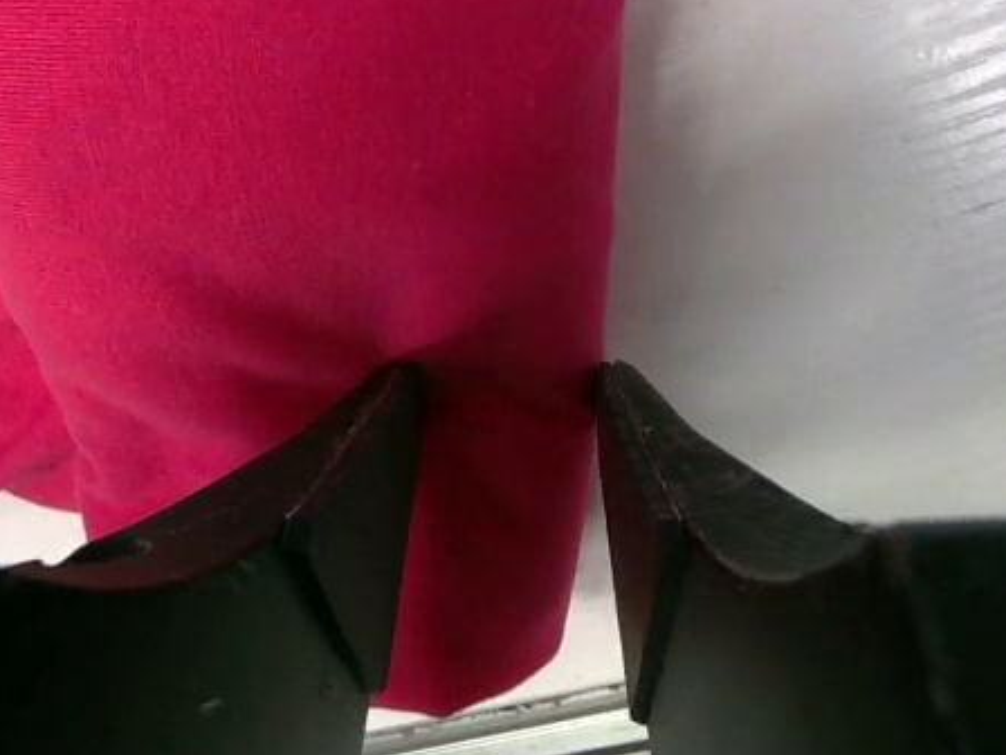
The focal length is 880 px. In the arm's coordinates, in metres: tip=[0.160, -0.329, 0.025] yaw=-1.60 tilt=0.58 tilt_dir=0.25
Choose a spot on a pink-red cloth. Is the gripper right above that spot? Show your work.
Pink-red cloth: at (232, 25)
Where the gripper would land: (506, 380)
Error right in the image ≈ -0.028 m
Error up in the image ≈ 0.059 m
Image right, in the arm's axes = (cos(yaw), sin(yaw)) = (cos(-1.60), sin(-1.60)) = (-0.029, -1.000)
Image up, in the arm's axes = (-sin(yaw), cos(yaw)) = (1.000, -0.029)
Move = error right × image right + error up × image up = -0.028 × (-0.029, -1.000) + 0.059 × (1.000, -0.029) = (0.060, 0.026) m
New position = tip + move = (0.160, -0.329) + (0.060, 0.026) = (0.220, -0.303) m
Length of the move = √(0.060² + 0.026²) = 0.065 m
Lined up (within 0.02 m)? 0.065 ≥ 0.02, so no
